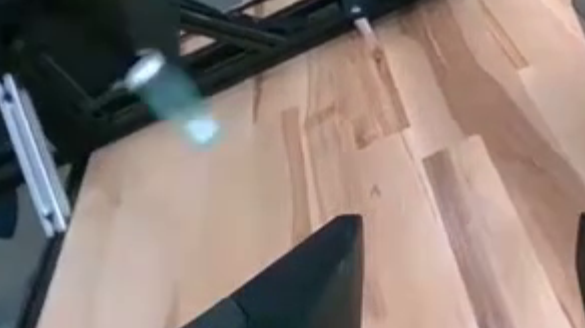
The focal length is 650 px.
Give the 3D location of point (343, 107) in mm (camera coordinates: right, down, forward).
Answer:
(44, -48, 545)

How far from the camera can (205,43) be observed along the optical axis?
73.8 cm

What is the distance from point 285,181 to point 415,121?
4.36 inches

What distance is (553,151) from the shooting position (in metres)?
0.39

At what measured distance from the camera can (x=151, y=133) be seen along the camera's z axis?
682 millimetres

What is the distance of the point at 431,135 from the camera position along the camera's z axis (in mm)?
464

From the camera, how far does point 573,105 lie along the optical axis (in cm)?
41.0

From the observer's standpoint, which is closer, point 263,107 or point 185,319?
point 185,319

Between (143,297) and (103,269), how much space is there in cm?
6.8

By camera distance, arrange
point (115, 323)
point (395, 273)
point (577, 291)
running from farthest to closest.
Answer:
point (115, 323)
point (395, 273)
point (577, 291)

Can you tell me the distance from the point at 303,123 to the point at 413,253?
19.6 cm

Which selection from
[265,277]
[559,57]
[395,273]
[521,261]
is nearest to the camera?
[265,277]

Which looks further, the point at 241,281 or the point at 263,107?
the point at 263,107

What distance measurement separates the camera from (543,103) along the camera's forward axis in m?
0.43

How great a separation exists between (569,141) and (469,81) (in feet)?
0.37

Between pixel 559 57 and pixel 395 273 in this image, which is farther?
pixel 559 57

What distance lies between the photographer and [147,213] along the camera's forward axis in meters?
0.58

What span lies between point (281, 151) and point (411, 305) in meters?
0.21

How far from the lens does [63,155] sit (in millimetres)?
710

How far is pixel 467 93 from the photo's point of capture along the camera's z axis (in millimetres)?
476

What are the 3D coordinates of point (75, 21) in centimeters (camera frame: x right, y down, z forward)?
(-11.7, -8.0, 38.3)

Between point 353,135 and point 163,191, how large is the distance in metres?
0.18

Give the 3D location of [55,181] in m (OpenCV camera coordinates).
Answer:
(-0.216, 0.014, 0.658)
